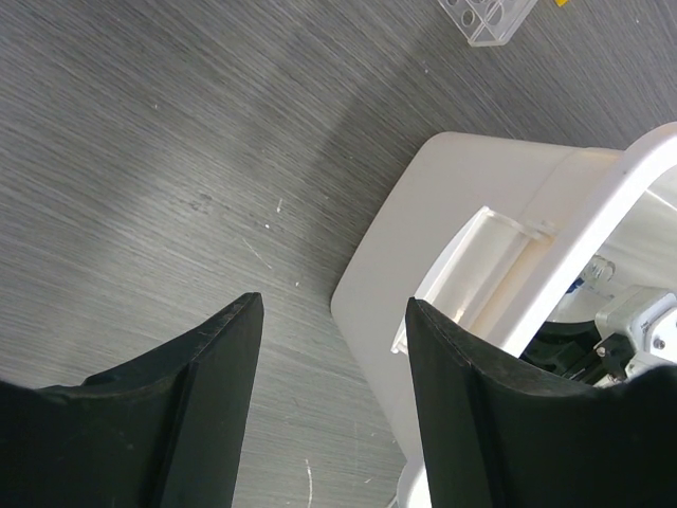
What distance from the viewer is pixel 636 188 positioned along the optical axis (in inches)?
6.43

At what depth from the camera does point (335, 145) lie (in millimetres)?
297

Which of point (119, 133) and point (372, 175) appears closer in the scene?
point (119, 133)

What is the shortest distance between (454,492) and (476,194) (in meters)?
0.185

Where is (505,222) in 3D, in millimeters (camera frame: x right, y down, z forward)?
(79, -16, 197)

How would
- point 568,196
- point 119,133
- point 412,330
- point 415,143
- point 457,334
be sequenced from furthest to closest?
1. point 415,143
2. point 119,133
3. point 568,196
4. point 412,330
5. point 457,334

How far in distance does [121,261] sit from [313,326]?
157mm

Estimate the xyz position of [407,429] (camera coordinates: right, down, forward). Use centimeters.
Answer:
(3.6, 9.0, 21.4)

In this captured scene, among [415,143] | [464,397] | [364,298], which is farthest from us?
[415,143]

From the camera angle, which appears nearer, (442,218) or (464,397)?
(464,397)

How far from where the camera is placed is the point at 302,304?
0.341m

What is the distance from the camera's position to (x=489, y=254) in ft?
0.654

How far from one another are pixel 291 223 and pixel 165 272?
0.095 meters

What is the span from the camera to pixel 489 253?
0.199m

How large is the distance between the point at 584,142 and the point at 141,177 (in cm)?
38.1

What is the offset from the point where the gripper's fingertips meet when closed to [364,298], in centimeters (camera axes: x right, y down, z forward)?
(2.1, 1.4, 14.9)

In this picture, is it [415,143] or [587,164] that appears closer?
[587,164]

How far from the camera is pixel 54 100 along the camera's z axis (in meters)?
0.227

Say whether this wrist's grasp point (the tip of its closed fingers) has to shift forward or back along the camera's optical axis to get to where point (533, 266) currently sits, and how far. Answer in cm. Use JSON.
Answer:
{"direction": "forward", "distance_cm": 3.2}

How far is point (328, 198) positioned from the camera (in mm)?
312

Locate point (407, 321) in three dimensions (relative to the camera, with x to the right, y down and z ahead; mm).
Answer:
(24, 23, 144)

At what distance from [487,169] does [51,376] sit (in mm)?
323

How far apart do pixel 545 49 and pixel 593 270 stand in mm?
182

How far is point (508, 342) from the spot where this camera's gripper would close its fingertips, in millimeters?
79

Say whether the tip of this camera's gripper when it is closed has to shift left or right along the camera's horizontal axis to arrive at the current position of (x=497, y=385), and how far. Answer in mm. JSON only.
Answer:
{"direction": "right", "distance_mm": 29}

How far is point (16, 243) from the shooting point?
248 millimetres

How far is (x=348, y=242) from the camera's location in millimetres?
333
